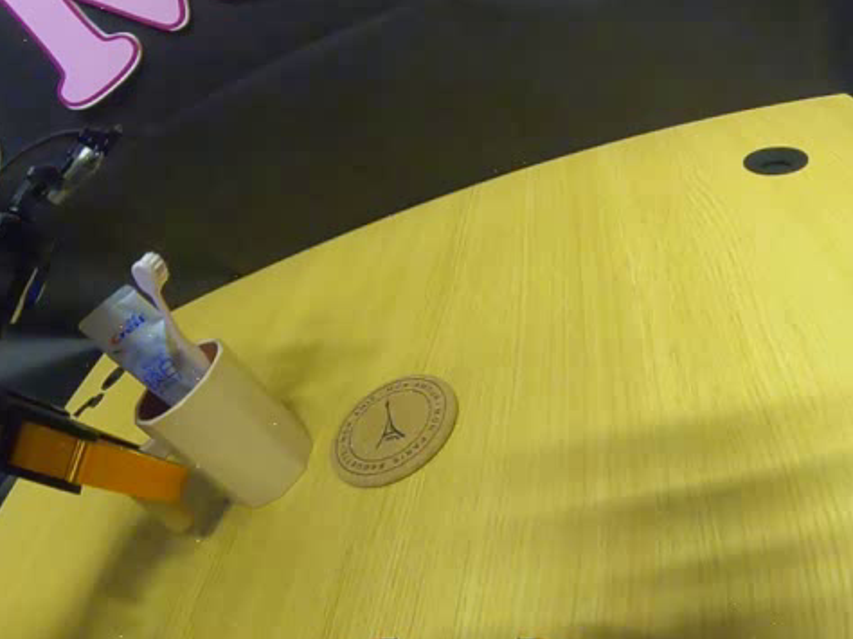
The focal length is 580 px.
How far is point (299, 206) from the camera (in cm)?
59.4
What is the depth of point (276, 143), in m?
0.522
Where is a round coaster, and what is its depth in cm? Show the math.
Pixel: (389, 441)
Endpoints: (333, 461), (456, 400)
Size in pixels = sqrt((456 - 333)^2 + (461 - 400)^2) = 137 px
Actual size: about 9.2 cm
Depth = focal length * actual size / size in pixels = 580 * 9.2 / 137 = 38.9 cm
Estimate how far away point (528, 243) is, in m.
0.439
